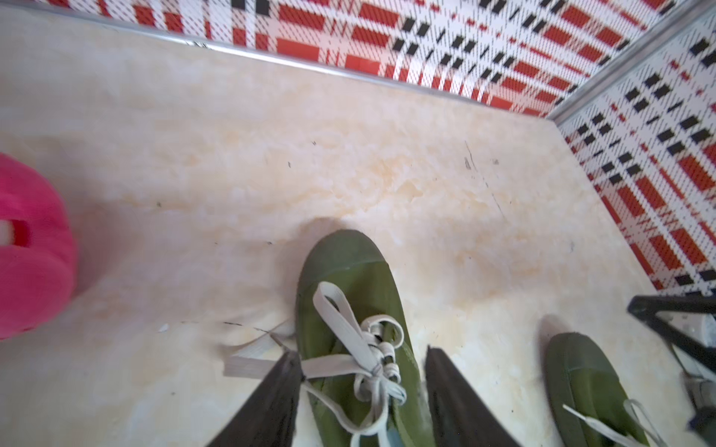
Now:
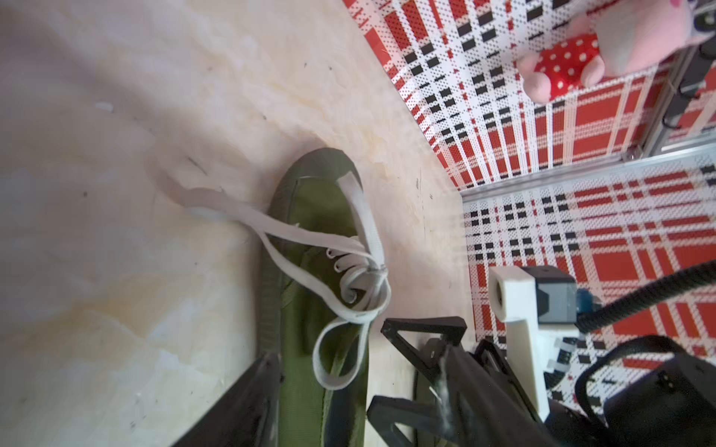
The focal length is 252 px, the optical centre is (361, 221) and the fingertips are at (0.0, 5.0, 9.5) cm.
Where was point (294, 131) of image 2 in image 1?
[298, 232]
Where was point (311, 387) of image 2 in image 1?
out of view
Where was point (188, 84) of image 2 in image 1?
[206, 269]
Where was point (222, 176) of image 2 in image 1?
[253, 317]
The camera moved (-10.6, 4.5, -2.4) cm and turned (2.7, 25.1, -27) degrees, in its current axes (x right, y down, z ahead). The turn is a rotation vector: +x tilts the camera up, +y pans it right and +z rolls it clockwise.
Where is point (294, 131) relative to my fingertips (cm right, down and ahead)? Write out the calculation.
Same point in image 1: (298, 232)
Lens distortion: small
Without the rotation = (298, 232) rotated by (-2.7, -25.1, 27) degrees = (160, 180)
Shift in x = 160 − 294 = -134 px
Pixels from centre = 160 − 361 = -201 px
Depth = (focal length × move right − pixels from centre × move ahead) ÷ shift = (252 × (-10.6) − (-201) × (-2.4)) ÷ (-134) = (-2671.2 − 482.4) ÷ (-134) = -3153.6 ÷ (-134) = 23.5 cm
Right of the camera ≈ -6.2 cm
Down from the camera ≈ -7.8 cm
Offset = (right, down, depth) − fingertips = (-6.2, -7.8, 23.5) − (0.0, 5.0, 9.5) = (-6.2, -12.8, 14.0) cm
Between the fingers? no
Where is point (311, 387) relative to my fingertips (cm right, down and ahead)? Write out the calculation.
Same point in image 1: out of view, so can't triangulate
Depth ≈ 15.6 cm
Right of the camera ≈ -3.1 cm
Down from the camera ≈ 9.7 cm
Offset = (right, down, depth) − fingertips = (-3.1, 9.7, 15.6) − (0.0, 5.0, 9.5) = (-3.1, 4.7, 6.1) cm
Between the fingers? no
